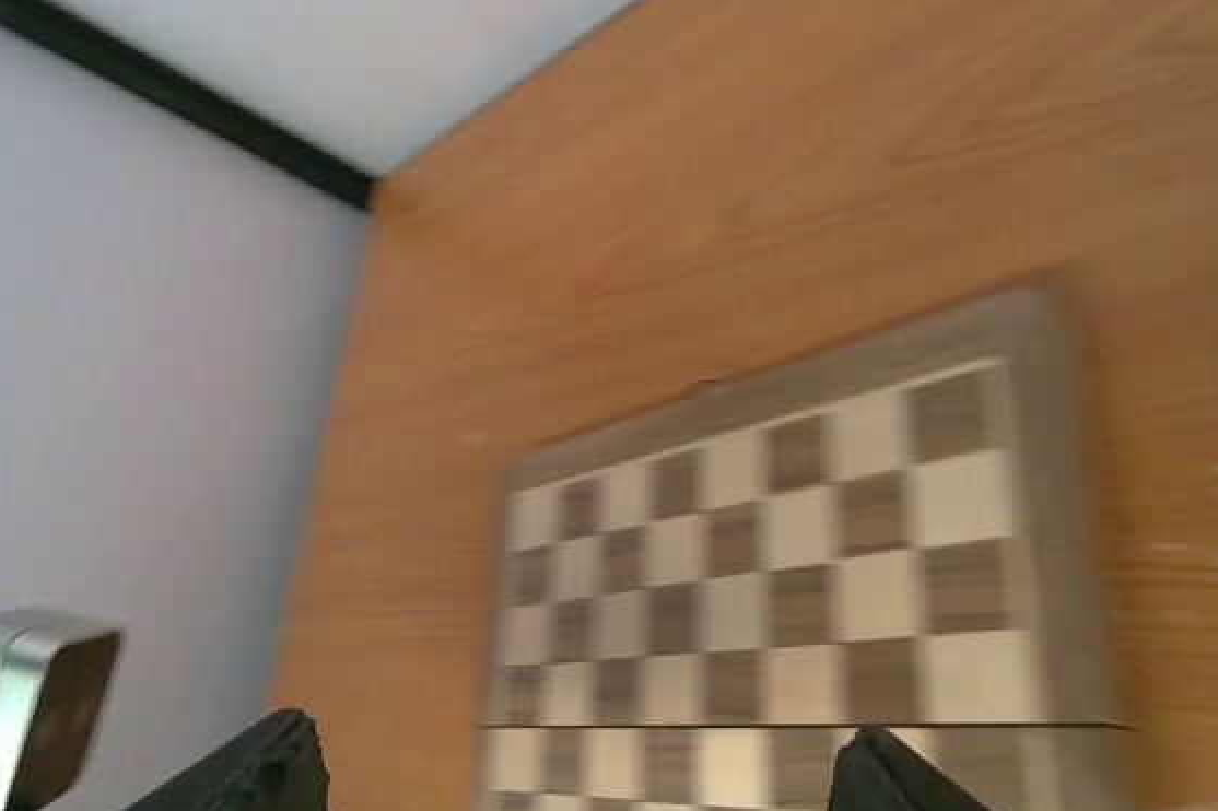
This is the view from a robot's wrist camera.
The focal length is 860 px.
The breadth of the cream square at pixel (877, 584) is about 30 mm.
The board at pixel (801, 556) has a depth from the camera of 324 mm.
